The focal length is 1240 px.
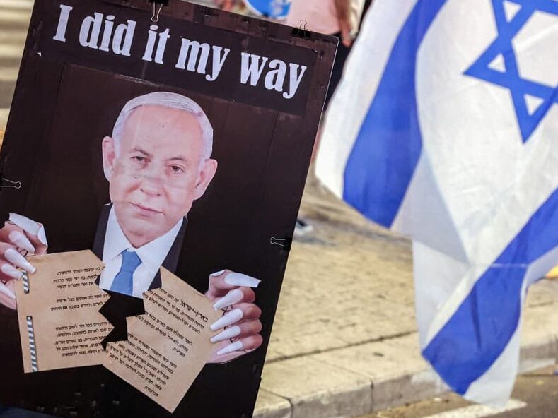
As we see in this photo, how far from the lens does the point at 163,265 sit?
3.23 metres

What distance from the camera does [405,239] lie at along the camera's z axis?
322 inches

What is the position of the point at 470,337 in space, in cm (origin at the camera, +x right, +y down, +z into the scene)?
(54, 36, 350)

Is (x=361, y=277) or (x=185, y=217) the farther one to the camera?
(x=361, y=277)

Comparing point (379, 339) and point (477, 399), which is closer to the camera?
point (477, 399)

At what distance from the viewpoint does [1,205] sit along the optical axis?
3.20 metres

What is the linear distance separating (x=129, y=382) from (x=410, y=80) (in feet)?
4.08

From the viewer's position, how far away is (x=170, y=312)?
3233mm

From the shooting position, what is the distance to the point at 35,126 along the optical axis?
318 centimetres

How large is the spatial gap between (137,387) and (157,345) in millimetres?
127

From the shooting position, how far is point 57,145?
10.4 feet

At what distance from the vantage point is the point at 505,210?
349 cm

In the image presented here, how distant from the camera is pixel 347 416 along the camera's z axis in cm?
544

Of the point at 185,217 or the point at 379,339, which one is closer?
the point at 185,217

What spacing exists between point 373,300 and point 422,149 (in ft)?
10.2

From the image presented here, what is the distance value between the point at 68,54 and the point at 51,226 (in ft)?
1.46

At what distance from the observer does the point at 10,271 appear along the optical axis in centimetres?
320

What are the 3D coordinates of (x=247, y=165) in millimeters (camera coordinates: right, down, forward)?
(-83, -113, 3220)

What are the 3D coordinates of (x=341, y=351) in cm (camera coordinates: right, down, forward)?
(29, 67, 581)

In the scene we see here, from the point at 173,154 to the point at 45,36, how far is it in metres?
0.44

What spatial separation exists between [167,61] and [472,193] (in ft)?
3.20
